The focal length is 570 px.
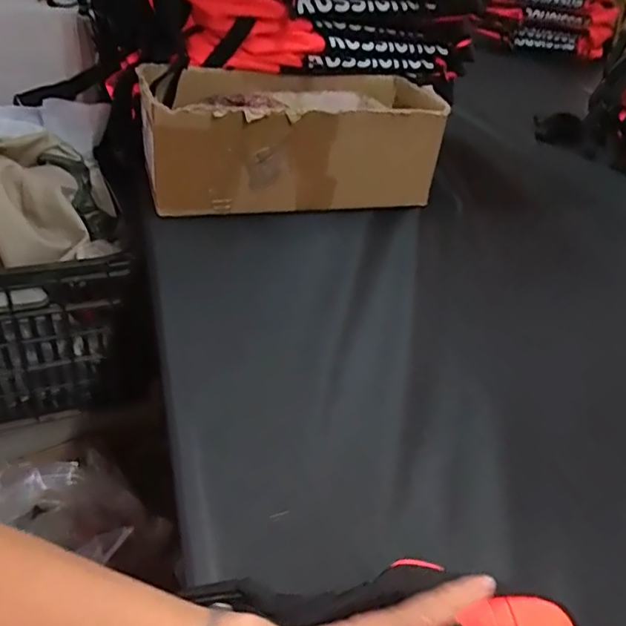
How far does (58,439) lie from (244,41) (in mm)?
661

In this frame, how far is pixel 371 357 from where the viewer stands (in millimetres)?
593

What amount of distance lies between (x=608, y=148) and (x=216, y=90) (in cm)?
83.5

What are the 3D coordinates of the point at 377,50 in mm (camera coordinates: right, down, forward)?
(102, -417, 904)

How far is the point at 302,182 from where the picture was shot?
0.78 meters

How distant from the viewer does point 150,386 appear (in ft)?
2.84

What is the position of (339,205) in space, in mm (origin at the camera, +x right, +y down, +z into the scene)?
(38, -154, 817)

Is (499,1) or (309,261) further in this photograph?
(499,1)

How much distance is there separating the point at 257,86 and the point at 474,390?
0.54 meters

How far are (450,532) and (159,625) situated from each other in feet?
0.85

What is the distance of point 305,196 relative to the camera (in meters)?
0.79

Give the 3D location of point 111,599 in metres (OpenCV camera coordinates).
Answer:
(-0.099, 0.141, 0.281)

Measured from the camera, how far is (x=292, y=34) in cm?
81.1

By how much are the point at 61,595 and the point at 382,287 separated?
49.0 centimetres

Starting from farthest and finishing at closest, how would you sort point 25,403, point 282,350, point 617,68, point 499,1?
point 499,1, point 617,68, point 25,403, point 282,350

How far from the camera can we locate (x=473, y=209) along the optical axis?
90.4 centimetres

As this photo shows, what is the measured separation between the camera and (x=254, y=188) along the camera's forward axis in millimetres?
758

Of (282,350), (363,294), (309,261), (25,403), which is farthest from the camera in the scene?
(25,403)

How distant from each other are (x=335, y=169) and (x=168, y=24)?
31.4 cm

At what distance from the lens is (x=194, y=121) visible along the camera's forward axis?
66.6cm

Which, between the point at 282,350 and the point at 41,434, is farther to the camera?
the point at 41,434

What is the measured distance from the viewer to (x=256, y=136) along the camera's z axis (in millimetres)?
713

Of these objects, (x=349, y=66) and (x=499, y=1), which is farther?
(x=499, y=1)
